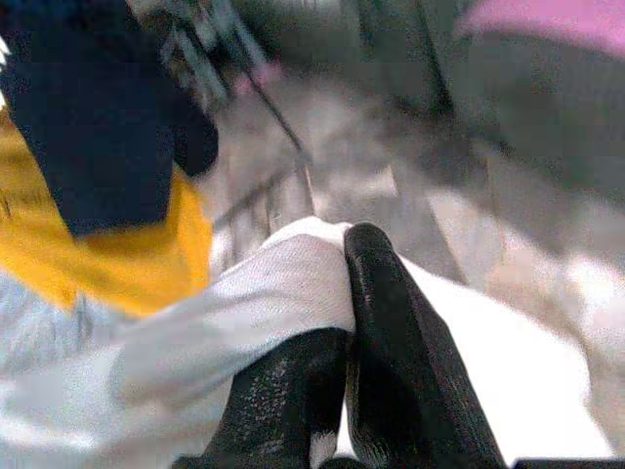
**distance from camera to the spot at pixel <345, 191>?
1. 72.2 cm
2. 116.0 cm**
2

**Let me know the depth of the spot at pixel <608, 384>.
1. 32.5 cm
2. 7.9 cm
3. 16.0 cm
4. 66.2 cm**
4

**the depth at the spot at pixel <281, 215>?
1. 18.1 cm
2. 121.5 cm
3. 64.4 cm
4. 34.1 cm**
2

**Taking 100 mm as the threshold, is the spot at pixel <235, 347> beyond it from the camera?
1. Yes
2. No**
2

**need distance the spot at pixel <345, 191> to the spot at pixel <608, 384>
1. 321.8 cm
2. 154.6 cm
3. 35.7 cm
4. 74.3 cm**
4

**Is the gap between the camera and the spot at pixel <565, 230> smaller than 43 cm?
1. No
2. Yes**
1

